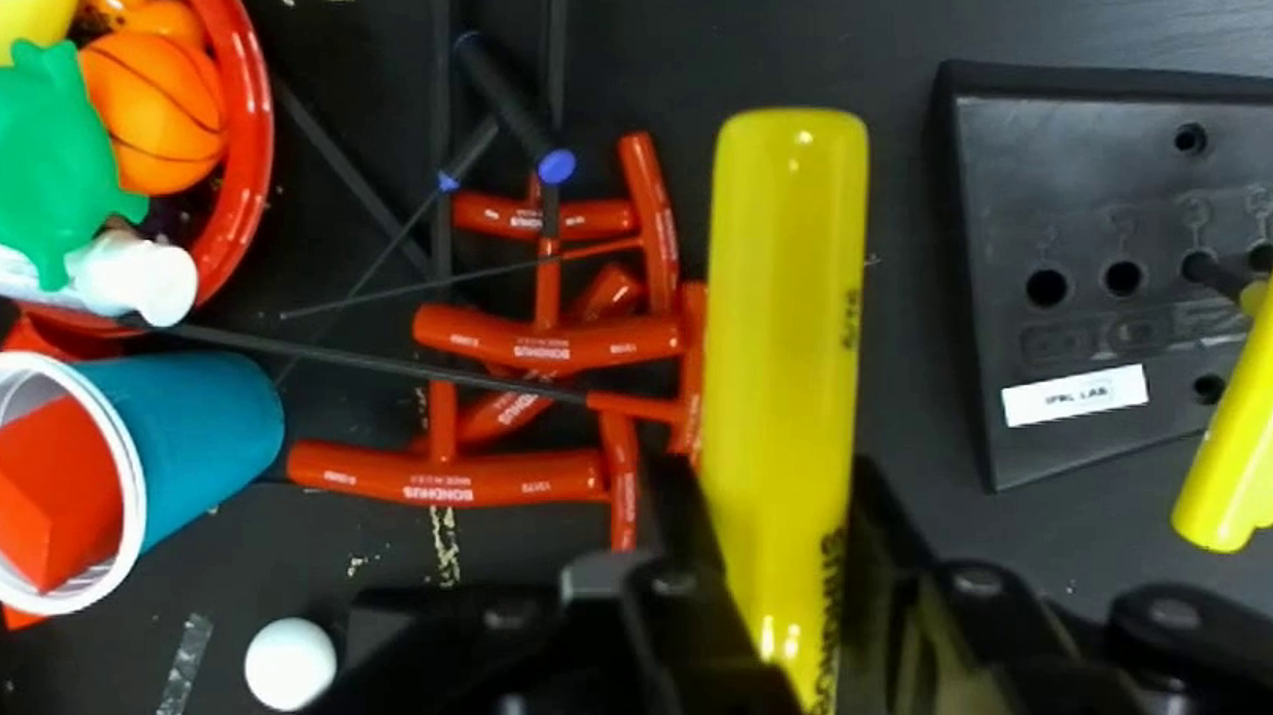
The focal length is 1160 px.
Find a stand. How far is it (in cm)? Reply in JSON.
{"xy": [1008, 338], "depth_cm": 36.3}
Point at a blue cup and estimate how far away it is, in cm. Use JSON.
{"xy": [198, 433], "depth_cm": 45.5}
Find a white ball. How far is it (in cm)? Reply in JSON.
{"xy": [291, 666], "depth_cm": 50.8}
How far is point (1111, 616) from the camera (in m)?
0.124
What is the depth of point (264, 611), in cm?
54.5
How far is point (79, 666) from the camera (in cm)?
59.3
